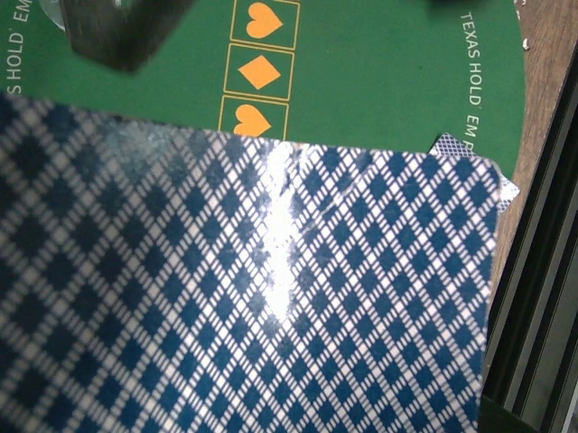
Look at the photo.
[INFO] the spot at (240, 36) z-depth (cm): 29.9
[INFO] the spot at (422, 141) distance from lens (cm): 30.9
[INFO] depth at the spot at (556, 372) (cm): 30.9
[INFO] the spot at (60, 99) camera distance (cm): 28.3
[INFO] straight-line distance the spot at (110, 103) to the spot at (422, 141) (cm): 26.4
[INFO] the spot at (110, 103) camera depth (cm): 28.6
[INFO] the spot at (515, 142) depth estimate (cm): 31.7
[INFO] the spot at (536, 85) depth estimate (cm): 32.3
